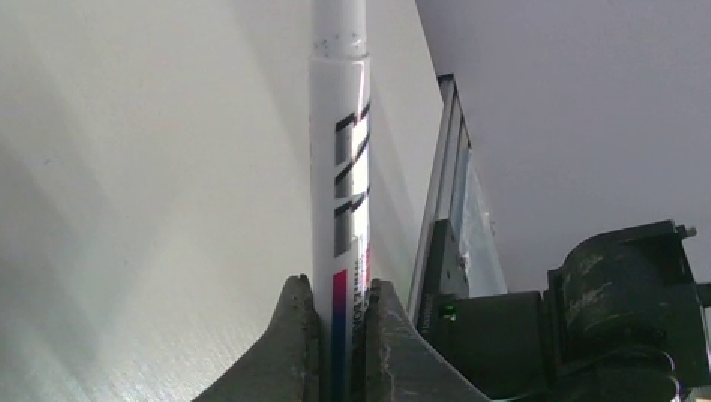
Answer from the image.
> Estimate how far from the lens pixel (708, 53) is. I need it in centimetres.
About 57.9 centimetres from the camera.
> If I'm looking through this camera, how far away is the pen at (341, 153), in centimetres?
It's roughly 10.3 centimetres from the lens.
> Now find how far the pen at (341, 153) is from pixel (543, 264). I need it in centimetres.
I get 67.8 centimetres.
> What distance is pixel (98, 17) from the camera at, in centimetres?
Roughly 15.5 centimetres.
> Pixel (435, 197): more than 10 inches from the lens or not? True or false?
true
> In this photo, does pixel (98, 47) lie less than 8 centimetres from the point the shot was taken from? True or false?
false
